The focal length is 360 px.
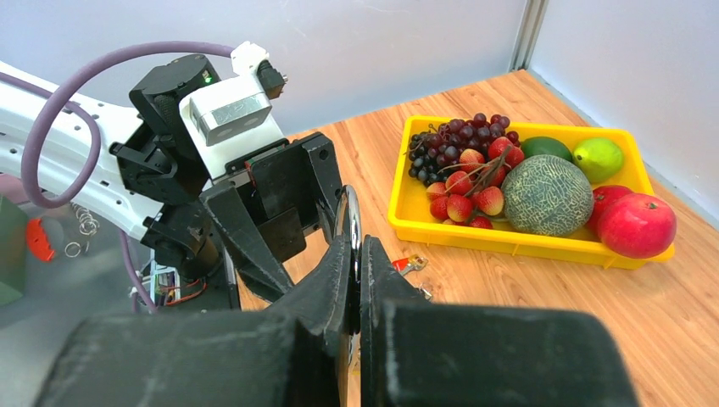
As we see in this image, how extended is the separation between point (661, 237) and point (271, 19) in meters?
0.651

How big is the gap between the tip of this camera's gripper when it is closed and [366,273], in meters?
0.048

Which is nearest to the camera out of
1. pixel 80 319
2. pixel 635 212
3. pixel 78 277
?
pixel 635 212

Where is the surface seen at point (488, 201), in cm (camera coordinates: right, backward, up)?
(18.7, -51.0, 0.0)

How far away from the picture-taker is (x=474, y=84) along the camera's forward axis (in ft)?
2.658

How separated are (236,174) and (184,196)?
12.9cm

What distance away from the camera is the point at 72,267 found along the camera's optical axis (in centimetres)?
59.0

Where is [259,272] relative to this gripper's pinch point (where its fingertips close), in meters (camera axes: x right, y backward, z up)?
(-0.061, -0.104, -0.032)

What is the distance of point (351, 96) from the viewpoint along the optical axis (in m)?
0.794

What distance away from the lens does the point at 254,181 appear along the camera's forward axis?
24.8 centimetres

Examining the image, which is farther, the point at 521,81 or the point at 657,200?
the point at 521,81

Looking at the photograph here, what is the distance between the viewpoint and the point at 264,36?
64.6 centimetres

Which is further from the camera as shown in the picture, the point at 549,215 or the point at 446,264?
the point at 446,264

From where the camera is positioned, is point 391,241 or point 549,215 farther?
point 391,241

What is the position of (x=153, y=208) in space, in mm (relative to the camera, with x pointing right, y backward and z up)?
(-245, -438, -8)

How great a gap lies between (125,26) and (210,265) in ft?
1.313

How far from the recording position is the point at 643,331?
0.462 metres

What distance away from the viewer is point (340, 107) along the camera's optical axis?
31.82 inches

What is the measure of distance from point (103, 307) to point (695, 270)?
2.827 feet

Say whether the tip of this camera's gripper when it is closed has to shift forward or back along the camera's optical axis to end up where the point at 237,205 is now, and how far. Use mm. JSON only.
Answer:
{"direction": "forward", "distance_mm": 85}

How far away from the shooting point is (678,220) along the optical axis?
559 millimetres

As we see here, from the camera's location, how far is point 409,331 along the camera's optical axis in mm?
33

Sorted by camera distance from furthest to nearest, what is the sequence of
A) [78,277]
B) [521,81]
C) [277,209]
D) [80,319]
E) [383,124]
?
[521,81] > [383,124] > [78,277] > [80,319] > [277,209]

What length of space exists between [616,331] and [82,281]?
78.2 centimetres

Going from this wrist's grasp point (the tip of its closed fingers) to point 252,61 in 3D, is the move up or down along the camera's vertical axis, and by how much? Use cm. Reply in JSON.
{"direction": "up", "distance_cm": 10.1}

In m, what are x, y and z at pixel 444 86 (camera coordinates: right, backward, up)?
(0.211, -0.863, 0.272)

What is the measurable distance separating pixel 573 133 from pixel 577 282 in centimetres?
25.5
